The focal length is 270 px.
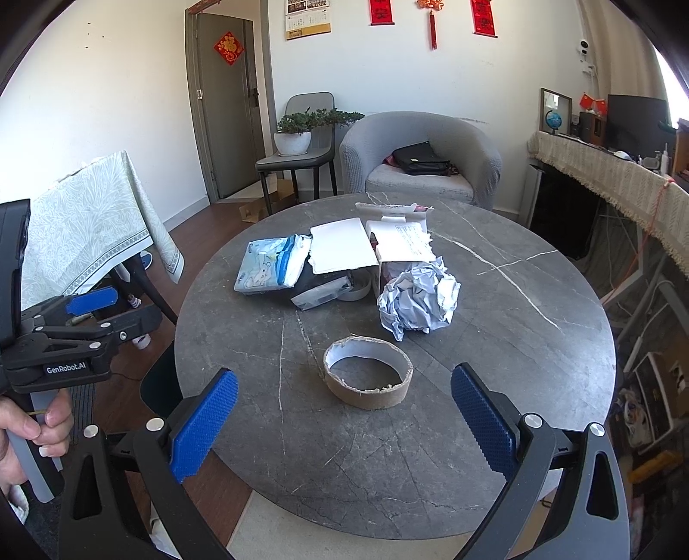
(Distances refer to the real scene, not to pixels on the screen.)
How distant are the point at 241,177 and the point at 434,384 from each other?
9.257ft

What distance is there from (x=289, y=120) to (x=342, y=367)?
4.708ft

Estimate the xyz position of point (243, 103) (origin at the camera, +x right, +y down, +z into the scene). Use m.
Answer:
(-1.026, -1.919, 2.073)

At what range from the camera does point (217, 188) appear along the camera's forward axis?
86.46 inches

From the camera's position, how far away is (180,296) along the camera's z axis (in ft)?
3.615

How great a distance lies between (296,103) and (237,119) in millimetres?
1136

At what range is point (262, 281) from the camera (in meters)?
0.216

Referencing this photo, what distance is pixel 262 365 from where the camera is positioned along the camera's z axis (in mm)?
181

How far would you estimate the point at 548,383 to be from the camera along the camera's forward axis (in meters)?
0.143

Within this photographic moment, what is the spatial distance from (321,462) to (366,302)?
0.455 ft

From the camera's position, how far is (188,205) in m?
1.973

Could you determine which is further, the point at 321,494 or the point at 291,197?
the point at 291,197

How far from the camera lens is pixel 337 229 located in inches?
9.57

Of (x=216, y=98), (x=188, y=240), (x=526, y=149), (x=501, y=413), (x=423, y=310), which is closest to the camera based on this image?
(x=501, y=413)

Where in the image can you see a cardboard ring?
(367, 378)

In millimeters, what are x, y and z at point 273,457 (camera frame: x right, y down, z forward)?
(-41, 96, 127)

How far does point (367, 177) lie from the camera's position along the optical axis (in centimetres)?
109.8

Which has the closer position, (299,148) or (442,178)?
(442,178)
